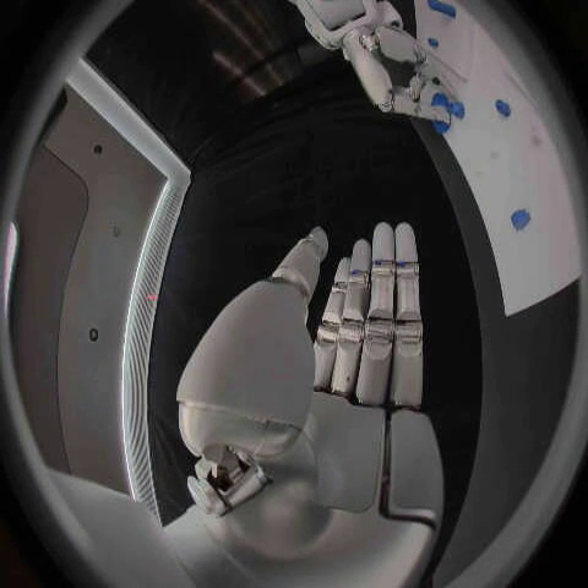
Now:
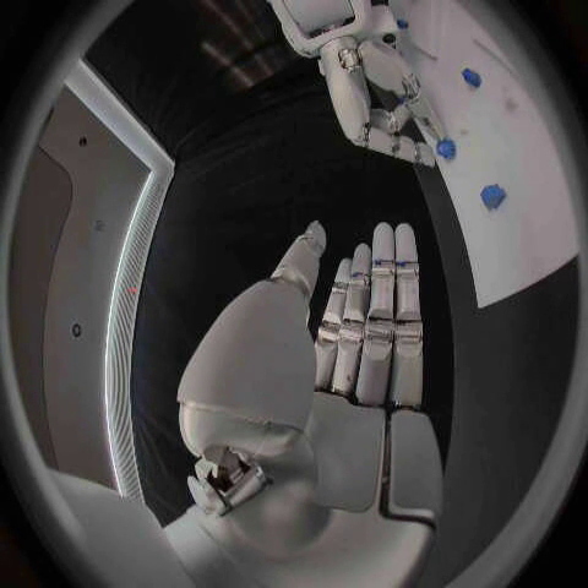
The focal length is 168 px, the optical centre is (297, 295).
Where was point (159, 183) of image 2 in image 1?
[176, 191]
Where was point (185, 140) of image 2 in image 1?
[201, 148]
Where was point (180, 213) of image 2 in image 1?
[198, 221]
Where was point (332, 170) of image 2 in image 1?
[351, 178]
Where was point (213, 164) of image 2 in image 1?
[230, 173]
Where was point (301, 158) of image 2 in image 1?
[320, 166]
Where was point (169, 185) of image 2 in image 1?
[186, 193]
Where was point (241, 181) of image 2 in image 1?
[260, 190]
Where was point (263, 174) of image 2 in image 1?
[282, 182]
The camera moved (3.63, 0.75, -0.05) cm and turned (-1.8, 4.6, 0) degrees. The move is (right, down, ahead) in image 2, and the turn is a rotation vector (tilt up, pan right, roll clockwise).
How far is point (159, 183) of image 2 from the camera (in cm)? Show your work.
In image 1: (176, 191)
Lens distortion: too large to triangulate
Depth by eye ≈ 113.2 cm
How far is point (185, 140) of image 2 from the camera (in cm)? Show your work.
In image 1: (201, 148)
Lens distortion: too large to triangulate
Depth by eye ≈ 114.7 cm
